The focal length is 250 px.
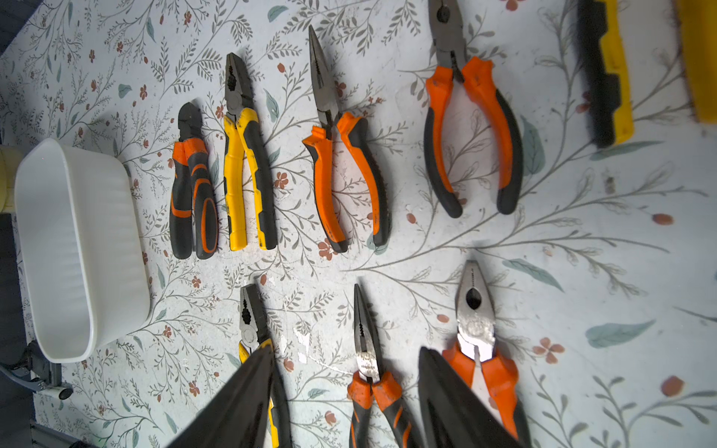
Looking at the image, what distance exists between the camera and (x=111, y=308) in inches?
11.49

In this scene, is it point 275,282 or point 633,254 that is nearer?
point 633,254

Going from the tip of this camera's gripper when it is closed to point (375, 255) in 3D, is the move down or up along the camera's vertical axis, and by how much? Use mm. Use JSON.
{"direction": "up", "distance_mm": 23}

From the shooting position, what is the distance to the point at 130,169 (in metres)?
0.341

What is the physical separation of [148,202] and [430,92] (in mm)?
355

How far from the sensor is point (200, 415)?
0.061m

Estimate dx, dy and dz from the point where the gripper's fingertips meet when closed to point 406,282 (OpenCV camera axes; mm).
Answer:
(45, -5, 99)

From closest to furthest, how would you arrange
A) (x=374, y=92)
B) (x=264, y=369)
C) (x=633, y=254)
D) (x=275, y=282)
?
(x=264, y=369) < (x=633, y=254) < (x=374, y=92) < (x=275, y=282)

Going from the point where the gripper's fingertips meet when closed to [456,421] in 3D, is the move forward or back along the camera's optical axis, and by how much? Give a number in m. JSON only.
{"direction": "back", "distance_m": 0.026}

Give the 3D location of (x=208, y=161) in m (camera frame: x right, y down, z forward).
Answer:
(-0.154, -0.060, 0.278)

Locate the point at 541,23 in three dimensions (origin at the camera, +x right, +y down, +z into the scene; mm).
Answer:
(119, -111, 153)

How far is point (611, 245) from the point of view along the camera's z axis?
14.4cm

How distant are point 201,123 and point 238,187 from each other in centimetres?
9.3

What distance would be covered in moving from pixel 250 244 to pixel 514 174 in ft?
0.761

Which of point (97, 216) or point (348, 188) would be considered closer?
point (348, 188)

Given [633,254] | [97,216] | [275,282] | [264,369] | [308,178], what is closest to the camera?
[264,369]

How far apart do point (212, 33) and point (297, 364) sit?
0.330m

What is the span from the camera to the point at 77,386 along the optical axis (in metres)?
0.433

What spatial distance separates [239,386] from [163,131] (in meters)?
0.338

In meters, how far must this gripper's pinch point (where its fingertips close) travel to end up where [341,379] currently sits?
0.150

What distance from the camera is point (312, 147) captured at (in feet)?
0.649

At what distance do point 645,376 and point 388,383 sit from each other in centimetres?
14.8

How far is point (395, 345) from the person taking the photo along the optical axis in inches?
7.86

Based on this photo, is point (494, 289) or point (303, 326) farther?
point (303, 326)

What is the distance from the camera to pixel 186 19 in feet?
0.927

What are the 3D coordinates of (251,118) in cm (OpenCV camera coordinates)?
(-9.0, -8.8, 23.5)

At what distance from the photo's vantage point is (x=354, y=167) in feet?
0.681
